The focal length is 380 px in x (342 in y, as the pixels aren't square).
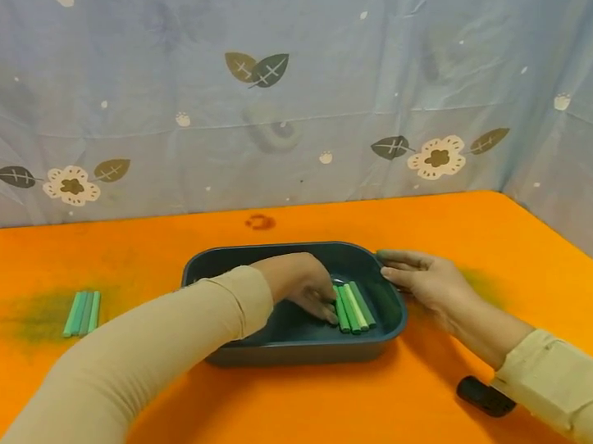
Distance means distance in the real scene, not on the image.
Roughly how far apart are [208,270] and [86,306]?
0.563 feet

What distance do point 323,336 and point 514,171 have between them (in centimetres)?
49.2

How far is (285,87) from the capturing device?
21.76 inches

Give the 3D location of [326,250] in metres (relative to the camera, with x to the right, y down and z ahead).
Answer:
(0.038, 0.042, 0.534)

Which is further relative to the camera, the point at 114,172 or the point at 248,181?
the point at 248,181

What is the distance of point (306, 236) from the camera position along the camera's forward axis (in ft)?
2.058

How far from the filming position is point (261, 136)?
1.971 ft

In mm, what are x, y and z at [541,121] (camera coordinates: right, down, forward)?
(371, -176, 671)

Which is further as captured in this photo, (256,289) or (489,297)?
(489,297)

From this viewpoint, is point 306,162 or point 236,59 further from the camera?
point 306,162

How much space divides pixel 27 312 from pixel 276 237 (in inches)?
14.99

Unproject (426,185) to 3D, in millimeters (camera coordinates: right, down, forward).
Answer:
(224, -75, 737)

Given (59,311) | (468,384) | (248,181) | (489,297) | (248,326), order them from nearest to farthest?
(248,326), (468,384), (59,311), (489,297), (248,181)

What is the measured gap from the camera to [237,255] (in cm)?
50.8

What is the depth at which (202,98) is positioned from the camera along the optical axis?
53.4 cm

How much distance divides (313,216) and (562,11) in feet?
1.531

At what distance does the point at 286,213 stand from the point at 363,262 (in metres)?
0.193

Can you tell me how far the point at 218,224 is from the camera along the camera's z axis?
0.651 meters

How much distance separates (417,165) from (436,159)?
3.1cm

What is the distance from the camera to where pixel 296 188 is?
0.687m

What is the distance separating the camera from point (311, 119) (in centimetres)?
59.9

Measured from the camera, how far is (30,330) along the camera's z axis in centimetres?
44.5

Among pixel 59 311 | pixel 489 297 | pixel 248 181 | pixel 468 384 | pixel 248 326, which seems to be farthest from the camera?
pixel 248 181
